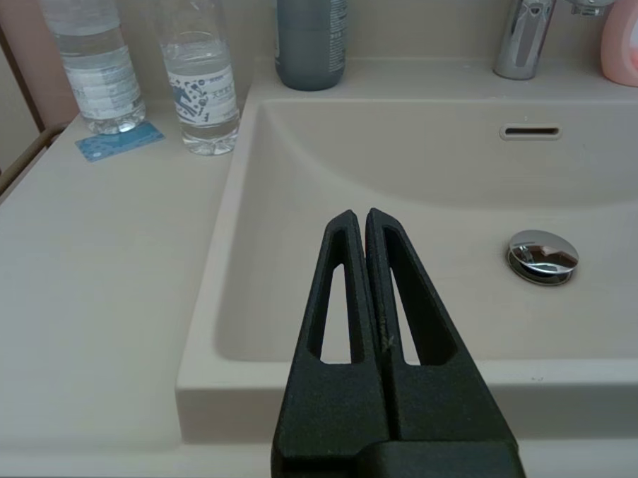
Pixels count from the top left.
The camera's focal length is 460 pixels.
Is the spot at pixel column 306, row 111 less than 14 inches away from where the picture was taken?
no
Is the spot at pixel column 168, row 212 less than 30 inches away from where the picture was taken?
yes
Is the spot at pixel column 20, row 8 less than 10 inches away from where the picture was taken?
no
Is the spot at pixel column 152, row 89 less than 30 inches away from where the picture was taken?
yes
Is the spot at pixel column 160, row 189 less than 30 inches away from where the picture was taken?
yes
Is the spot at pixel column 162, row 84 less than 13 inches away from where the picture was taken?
no
